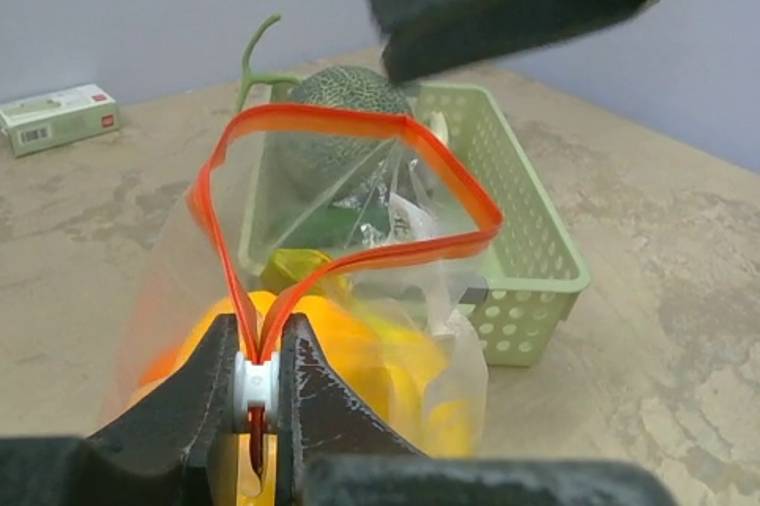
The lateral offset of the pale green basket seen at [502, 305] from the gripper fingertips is 13 centimeters right.
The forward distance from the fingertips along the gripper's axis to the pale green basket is 12 centimeters.
